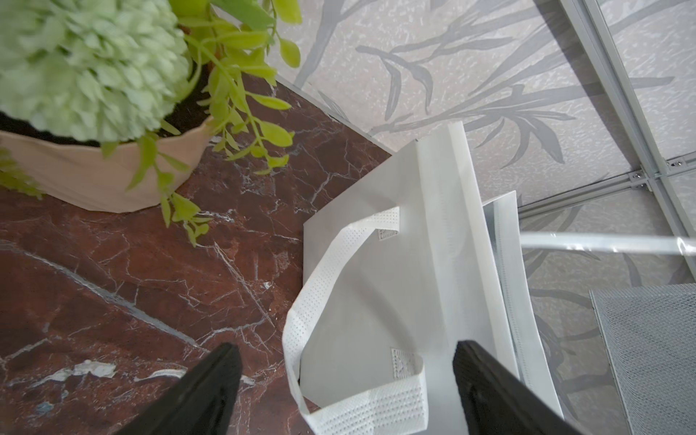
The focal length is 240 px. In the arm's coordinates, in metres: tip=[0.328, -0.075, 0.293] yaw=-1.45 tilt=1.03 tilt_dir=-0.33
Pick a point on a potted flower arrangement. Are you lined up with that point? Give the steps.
Potted flower arrangement: pixel (121, 76)
Spot straight below the gripper: (216, 338)
Offset right in the picture ≈ -0.090 m
Offset up in the picture ≈ 0.080 m
Picture right, in the arm's axes = (cos(yaw), sin(yaw)) = (cos(-1.45), sin(-1.45)) = (0.121, -0.993)
Picture up, in the arm's axes = (-sin(yaw), cos(yaw)) = (0.993, 0.121)
Move = offset right * picture right + offset up * picture up = -0.090 * (0.121, -0.993) + 0.080 * (0.993, 0.121) = (0.069, 0.099) m
Target = tip + move = (0.328, -0.075) + (0.069, 0.099) = (0.397, 0.024) m
Distance to move = sqrt(0.069^2 + 0.099^2) = 0.121 m
Lined up (within 0.02 m)? 0.121 >= 0.02, so no
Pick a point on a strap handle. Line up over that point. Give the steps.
Strap handle: pixel (388, 410)
Spot straight below the gripper: (216, 338)
Offset right in the picture ≈ 0.067 m
Offset up in the picture ≈ -0.035 m
Picture right, in the arm's axes = (cos(yaw), sin(yaw)) = (cos(-1.45), sin(-1.45)) = (0.121, -0.993)
Picture up, in the arm's axes = (-sin(yaw), cos(yaw)) = (0.993, 0.121)
Move = offset right * picture right + offset up * picture up = 0.067 * (0.121, -0.993) + (-0.035) * (0.993, 0.121) = (-0.027, -0.071) m
Target = tip + move = (0.328, -0.075) + (-0.027, -0.071) = (0.301, -0.146) m
Distance to move = sqrt((-0.027)^2 + (-0.071)^2) = 0.076 m
Already lined up (within 0.02 m)? 0.076 >= 0.02, so no
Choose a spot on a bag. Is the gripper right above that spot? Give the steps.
Bag: pixel (402, 292)
Spot straight below the gripper: (216, 338)
Offset right in the picture ≈ 0.102 m
Offset up in the picture ≈ 0.036 m
Picture right, in the arm's axes = (cos(yaw), sin(yaw)) = (cos(-1.45), sin(-1.45)) = (0.121, -0.993)
Picture up, in the arm's axes = (-sin(yaw), cos(yaw)) = (0.993, 0.121)
Move = offset right * picture right + offset up * picture up = 0.102 * (0.121, -0.993) + 0.036 * (0.993, 0.121) = (0.048, -0.097) m
Target = tip + move = (0.328, -0.075) + (0.048, -0.097) = (0.376, -0.172) m
Distance to move = sqrt(0.048^2 + (-0.097)^2) = 0.108 m
Lined up (within 0.02 m)? 0.108 >= 0.02, so no
